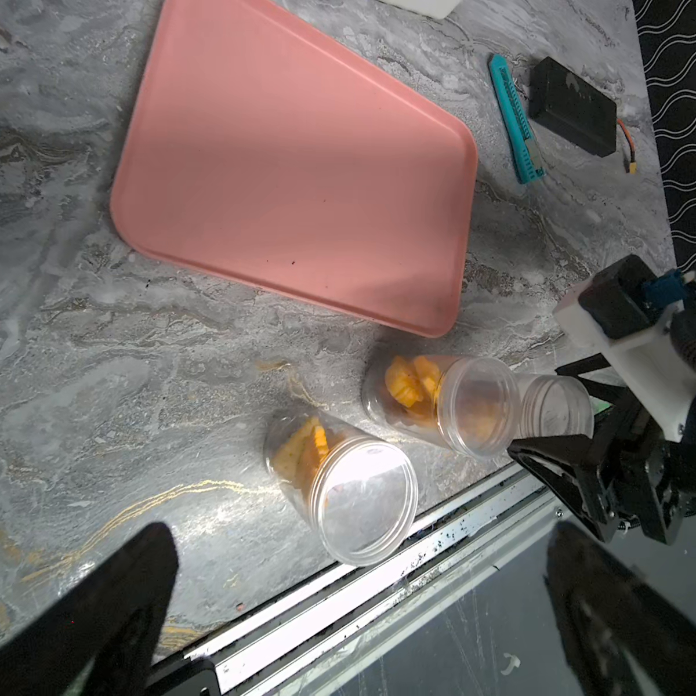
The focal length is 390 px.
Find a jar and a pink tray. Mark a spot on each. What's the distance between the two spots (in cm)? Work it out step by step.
Jar: pixel (450, 399), depth ≈ 26.3 cm
Pink tray: pixel (296, 175), depth ≈ 32.7 cm
Difference across the image ≈ 20.1 cm
Depth difference = 32.7 − 26.3 = 6.4 cm
Distance = √(difference across the image² + depth difference²) = √(20.1² + 6.4²) = 21.1 cm
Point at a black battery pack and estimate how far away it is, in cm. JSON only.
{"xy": [570, 107], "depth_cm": 47.8}
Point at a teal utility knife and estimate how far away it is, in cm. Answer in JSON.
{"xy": [524, 143], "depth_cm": 45.2}
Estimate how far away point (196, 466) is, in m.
0.282
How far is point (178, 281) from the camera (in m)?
0.283
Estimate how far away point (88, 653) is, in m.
0.068
